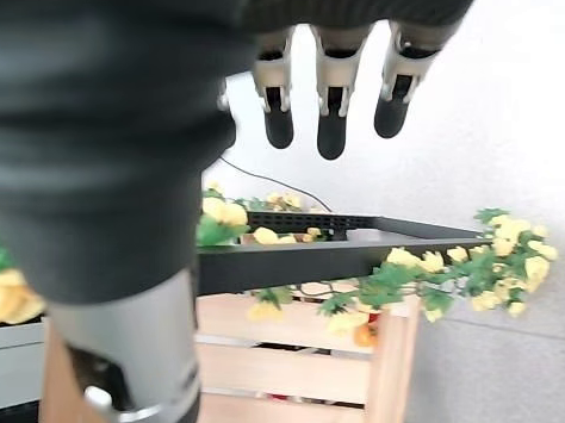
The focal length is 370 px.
How much distance lies between point (424, 44) and point (458, 192), point to point, in centimeters?
=> 77
What's the distance to point (458, 192) from the camera position, in centimeters?
=> 81
Depth to point (416, 219), please. I need it in centimeters.
=> 88
farther from camera: point (430, 399) or point (424, 44)?
=> point (430, 399)
